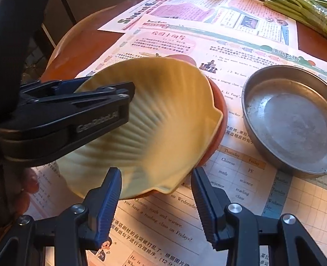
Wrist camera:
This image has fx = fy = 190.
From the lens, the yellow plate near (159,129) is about 160 millimeters away.
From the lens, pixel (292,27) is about 264 millimeters away.
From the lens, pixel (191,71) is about 159 millimeters away.
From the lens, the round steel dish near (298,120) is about 166 millimeters away.
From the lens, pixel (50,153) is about 76 millimeters away.
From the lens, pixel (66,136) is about 83 millimeters away.
